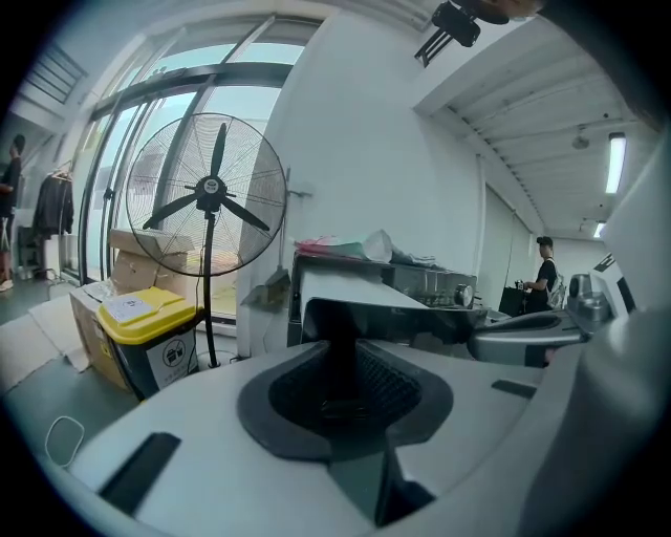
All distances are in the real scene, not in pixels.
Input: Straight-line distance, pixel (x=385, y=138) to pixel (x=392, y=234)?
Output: Roughly 76.9cm
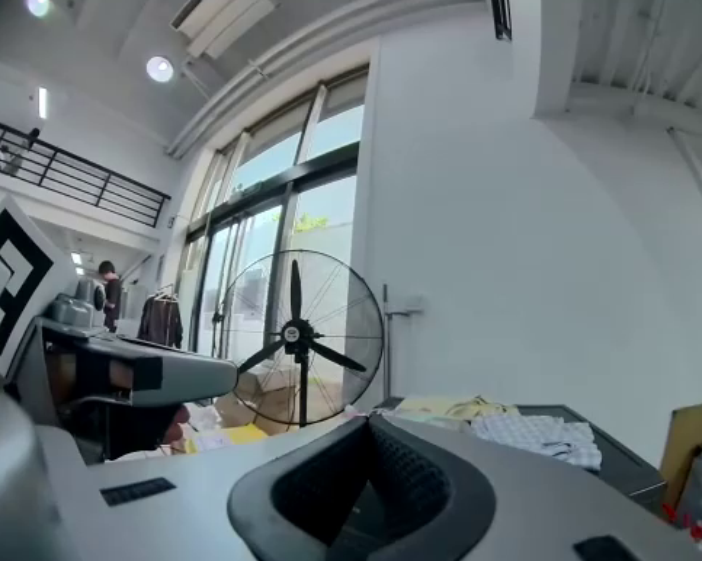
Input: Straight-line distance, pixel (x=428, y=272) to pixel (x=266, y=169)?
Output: Roughly 247.5cm
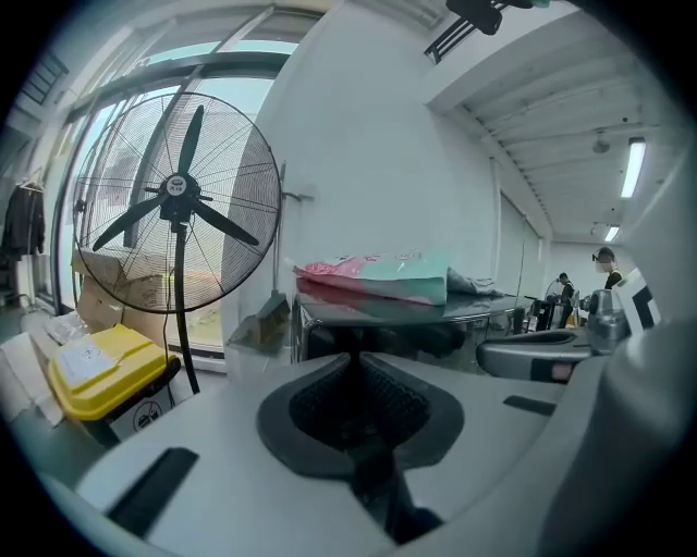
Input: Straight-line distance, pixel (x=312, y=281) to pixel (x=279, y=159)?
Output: Roughly 78.4cm
